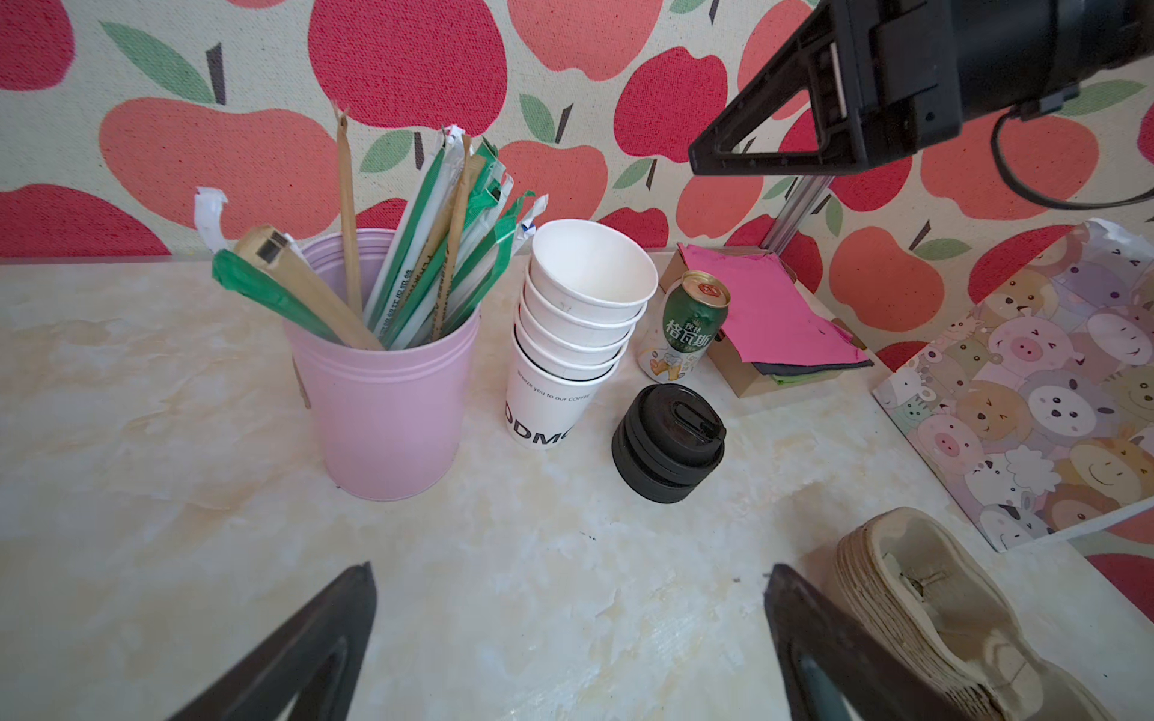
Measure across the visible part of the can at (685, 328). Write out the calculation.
Real size ≈ 5.4 cm
Edge pixels: (662, 316), (709, 342)
Size in pixels = √((709 - 662)² + (342 - 316)²) = 54 px
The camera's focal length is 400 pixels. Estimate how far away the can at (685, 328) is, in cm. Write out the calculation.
Distance = focal length × real size / size in pixels = 400 × 5.4 / 54 = 40.0 cm
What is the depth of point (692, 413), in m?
0.36
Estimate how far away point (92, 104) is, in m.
0.33
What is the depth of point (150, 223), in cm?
39.7
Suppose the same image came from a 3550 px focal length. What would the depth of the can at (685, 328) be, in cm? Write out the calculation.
Distance = focal length × real size / size in pixels = 3550 × 5.4 / 54 = 355.0 cm
